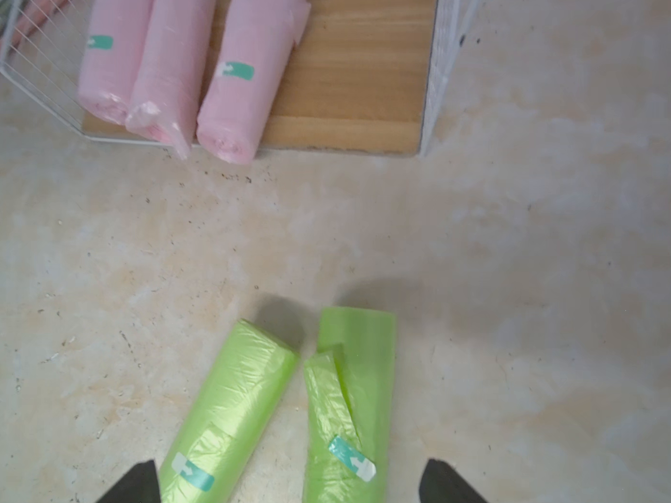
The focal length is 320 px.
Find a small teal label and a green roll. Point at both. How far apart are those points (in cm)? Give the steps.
Small teal label: pixel (181, 464), depth ≈ 20.2 cm
Green roll: pixel (351, 368), depth ≈ 18.9 cm
Offset in the image plane ≈ 11.9 cm
Depth offset = 20.2 - 18.9 = 1.3 cm
Total distance = √(offset in the image plane² + depth offset²) = √(11.9² + 1.3²) = 12.0 cm
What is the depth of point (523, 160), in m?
0.229
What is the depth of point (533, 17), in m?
0.240
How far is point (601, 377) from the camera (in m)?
0.204
